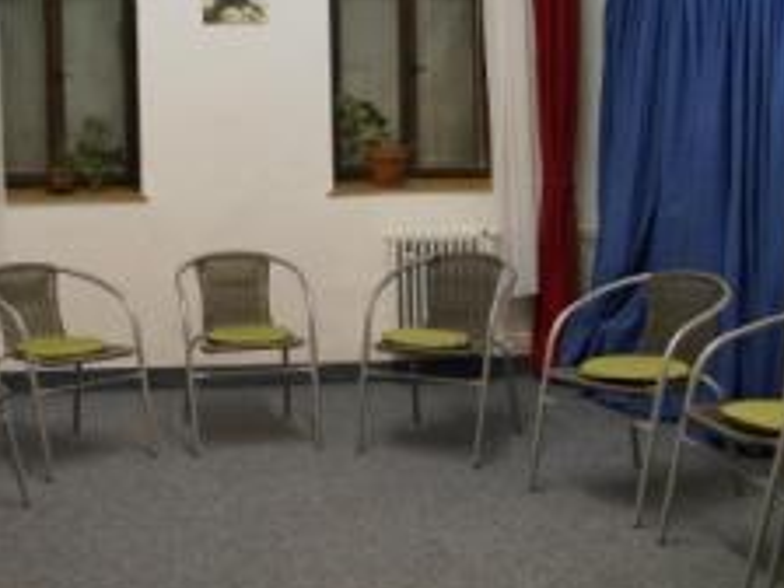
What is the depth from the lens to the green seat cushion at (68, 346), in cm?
470.6
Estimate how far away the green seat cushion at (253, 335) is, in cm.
487.8
